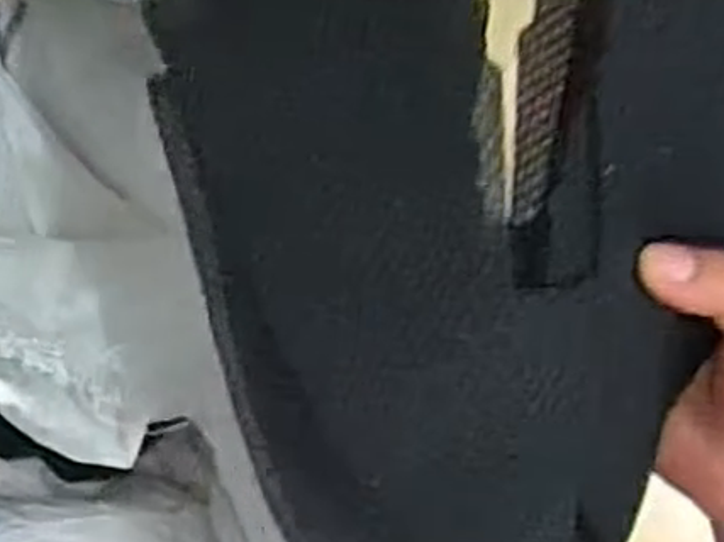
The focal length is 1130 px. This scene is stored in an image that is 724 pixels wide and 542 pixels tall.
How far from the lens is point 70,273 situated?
503 millimetres

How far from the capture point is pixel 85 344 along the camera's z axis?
476 mm

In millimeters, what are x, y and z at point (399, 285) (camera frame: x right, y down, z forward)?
(10, 5, 367)

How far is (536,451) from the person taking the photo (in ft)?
1.215

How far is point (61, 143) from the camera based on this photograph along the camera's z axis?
1.704 feet

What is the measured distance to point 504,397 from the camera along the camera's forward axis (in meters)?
0.367

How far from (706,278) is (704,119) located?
4.9cm

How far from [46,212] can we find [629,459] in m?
0.281

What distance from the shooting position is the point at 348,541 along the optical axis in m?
0.372

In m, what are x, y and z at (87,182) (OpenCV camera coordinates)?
(-0.130, -0.042, 0.521)

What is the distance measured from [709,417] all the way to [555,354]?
2.74 inches

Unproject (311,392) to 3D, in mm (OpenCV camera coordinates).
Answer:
(-18, 40, 374)

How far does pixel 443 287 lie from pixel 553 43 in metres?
0.080

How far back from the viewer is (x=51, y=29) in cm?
52.3

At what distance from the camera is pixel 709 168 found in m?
0.371

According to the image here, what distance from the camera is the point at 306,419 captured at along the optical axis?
375 millimetres

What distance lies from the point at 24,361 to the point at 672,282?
0.825 ft
